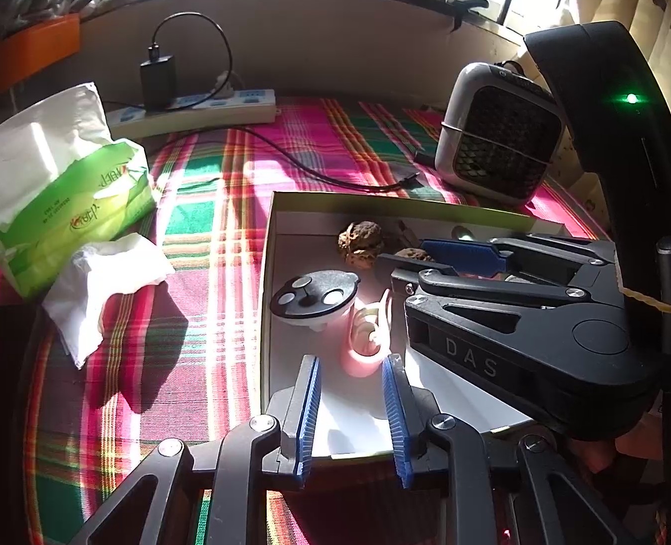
1. Which is the closer of the two, point (x=320, y=431) or point (x=226, y=157)?
point (x=320, y=431)
2. Which is the closer of the two, the small heater @ (x=500, y=146) or the crumpled tissue @ (x=101, y=285)?
crumpled tissue
3. Which is the closer of the two, the power strip @ (x=201, y=108) or the dark-lidded round toy @ (x=313, y=295)?
dark-lidded round toy
4. Which is the closer of the two, point (x=491, y=347) or the pink toy @ (x=366, y=340)?
point (x=491, y=347)
5. Which is the closer of the two, point (x=203, y=481) or point (x=120, y=372)?
point (x=203, y=481)
6. Which is the closer of the two, point (x=448, y=394) or point (x=523, y=327)?
point (x=523, y=327)
7. How far would I have to move to get from the crumpled tissue @ (x=101, y=285) to the pink toy @ (x=366, y=340) in a straight line? Report lengths in inches.
5.7
